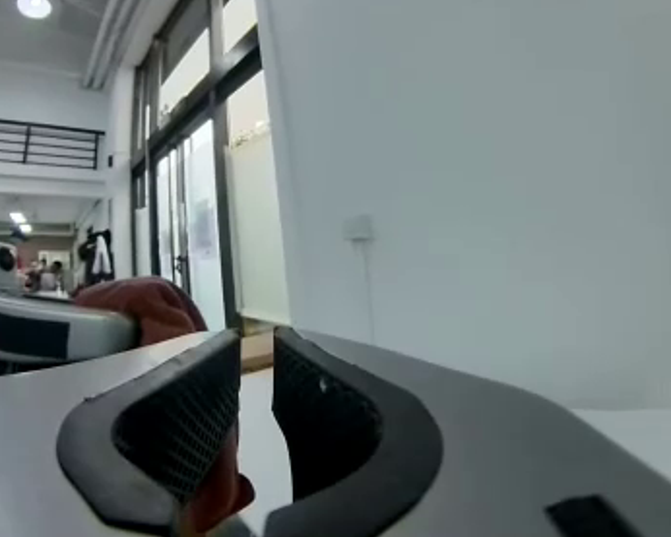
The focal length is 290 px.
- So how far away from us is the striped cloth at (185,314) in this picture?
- I can't tell, because I don't see any striped cloth.
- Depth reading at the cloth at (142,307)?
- roughly 0.14 metres
